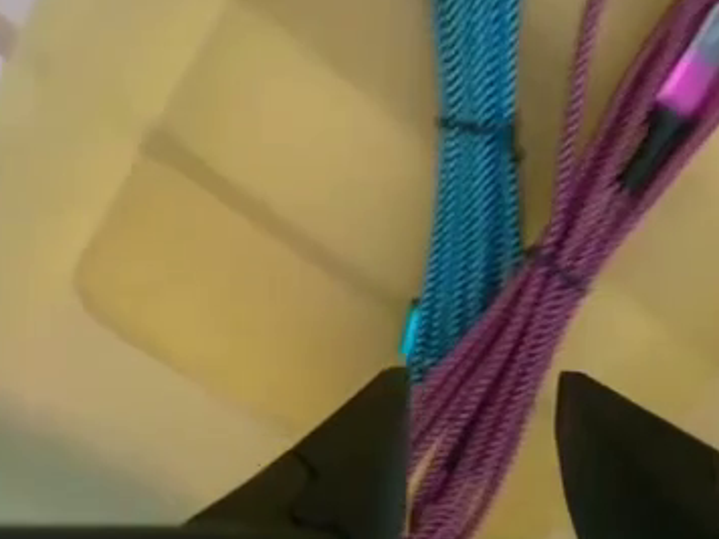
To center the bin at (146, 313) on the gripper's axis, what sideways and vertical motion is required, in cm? left by 9.3, down by 2.0
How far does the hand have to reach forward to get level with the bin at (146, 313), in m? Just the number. 0.083
